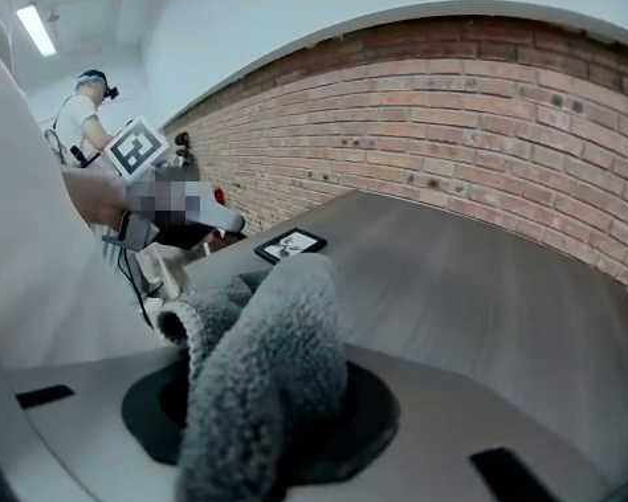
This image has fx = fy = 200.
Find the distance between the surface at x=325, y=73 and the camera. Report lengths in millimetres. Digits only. 761
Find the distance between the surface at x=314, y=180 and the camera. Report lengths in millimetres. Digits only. 1104
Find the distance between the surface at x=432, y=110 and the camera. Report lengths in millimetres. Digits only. 607
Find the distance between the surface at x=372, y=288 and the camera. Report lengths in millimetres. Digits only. 413
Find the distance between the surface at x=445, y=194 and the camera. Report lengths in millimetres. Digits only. 721
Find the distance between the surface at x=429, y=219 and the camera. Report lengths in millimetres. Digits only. 681
